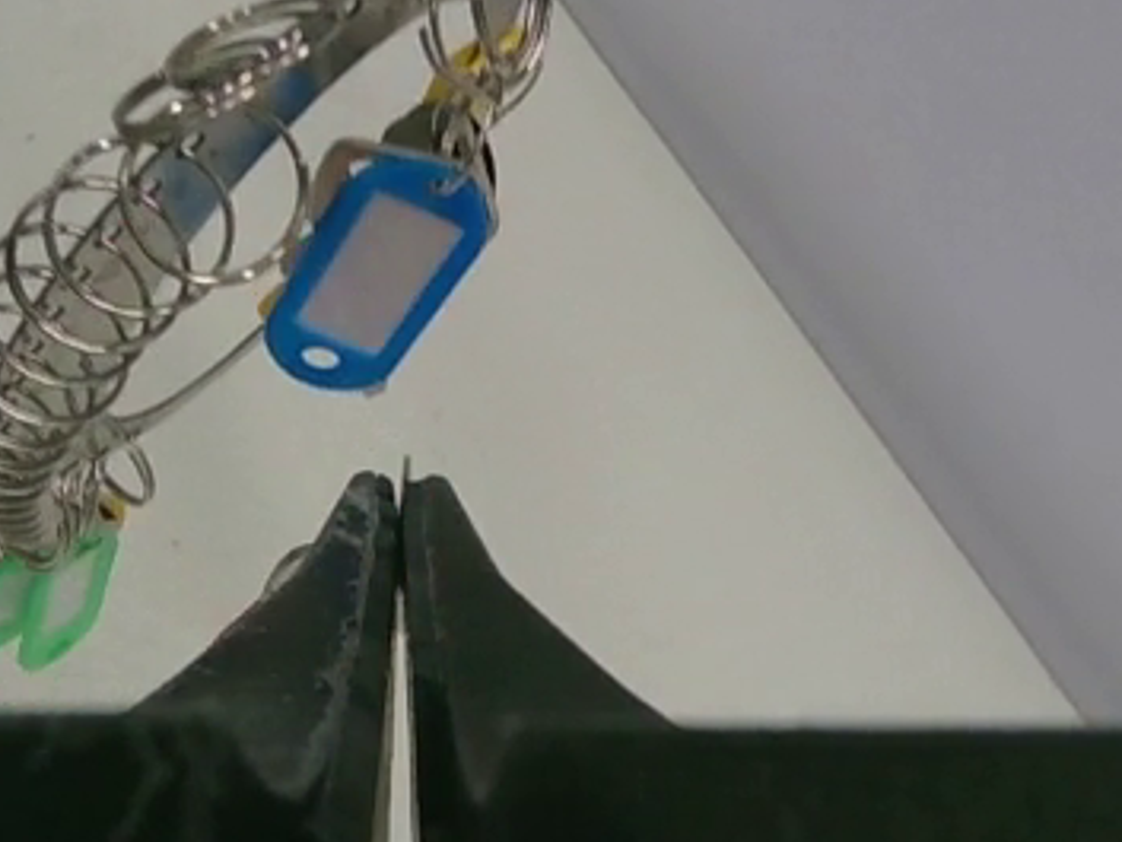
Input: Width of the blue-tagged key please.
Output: 2.2 centimetres
